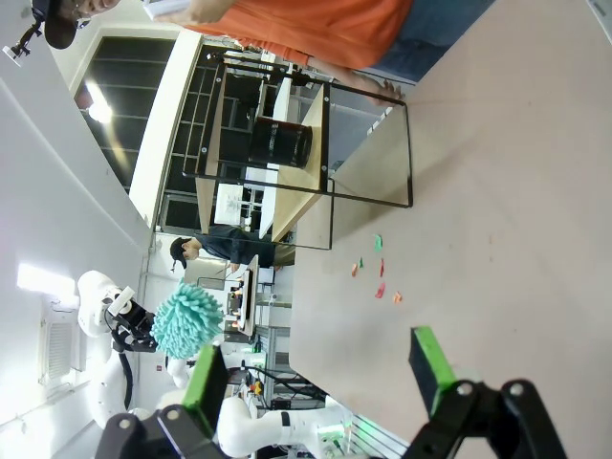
Quick one: depth of the spot at pixel <469, 85>, in inches? Just the number.
=> 16
How far is the spot at pixel <561, 112> from where the picture was taken, in inches? Just the number.
=> 10
Depth comparison between the spot at pixel <335, 273> and the spot at pixel <167, 182>: which is farther?
=> spot at pixel <167, 182>
